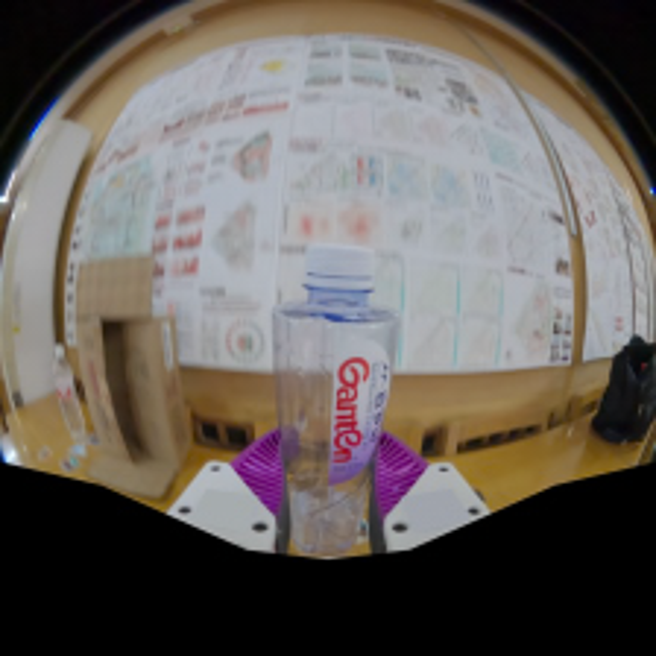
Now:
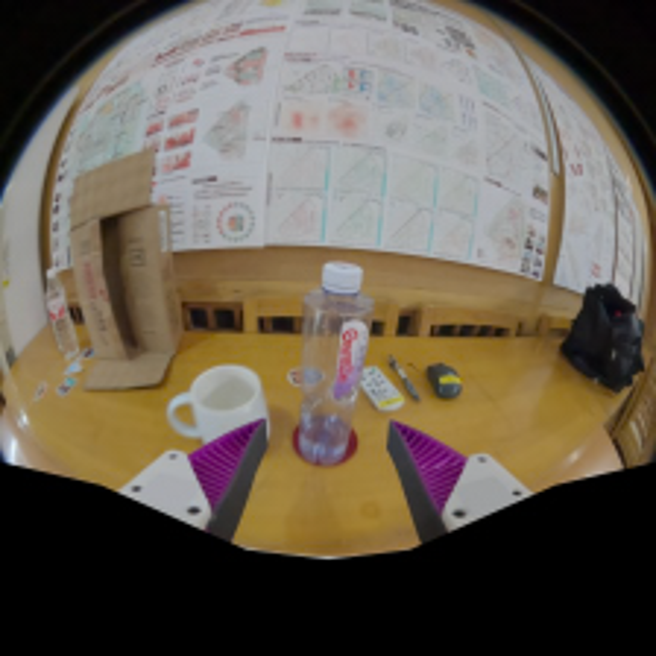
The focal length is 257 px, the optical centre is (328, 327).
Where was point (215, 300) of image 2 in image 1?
[226, 417]
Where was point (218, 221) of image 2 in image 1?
[227, 339]
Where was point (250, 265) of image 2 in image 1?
[262, 386]
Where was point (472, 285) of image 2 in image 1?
[501, 390]
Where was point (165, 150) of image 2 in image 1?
[173, 250]
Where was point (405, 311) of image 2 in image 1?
[430, 431]
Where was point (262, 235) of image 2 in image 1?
[272, 359]
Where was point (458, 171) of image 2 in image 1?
[480, 267]
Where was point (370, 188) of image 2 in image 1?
[387, 303]
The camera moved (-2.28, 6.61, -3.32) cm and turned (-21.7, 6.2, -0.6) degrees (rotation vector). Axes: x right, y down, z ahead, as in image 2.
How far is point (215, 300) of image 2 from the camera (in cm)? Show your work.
In image 1: (226, 417)
Lens distortion: too large to triangulate
Depth by eye ≈ 59.2 cm
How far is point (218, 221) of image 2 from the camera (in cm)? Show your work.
In image 1: (227, 339)
Lens distortion: too large to triangulate
Depth by eye ≈ 47.8 cm
